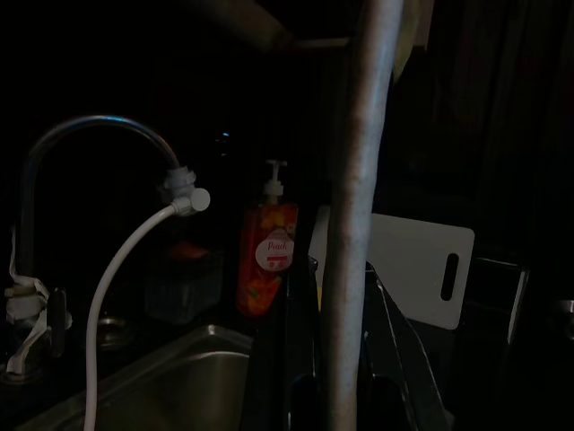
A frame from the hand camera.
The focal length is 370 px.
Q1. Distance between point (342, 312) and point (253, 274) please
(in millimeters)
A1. 554

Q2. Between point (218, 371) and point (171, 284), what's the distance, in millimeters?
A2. 146

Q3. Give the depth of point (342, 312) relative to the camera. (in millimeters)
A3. 64

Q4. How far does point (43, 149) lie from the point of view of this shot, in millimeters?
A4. 352

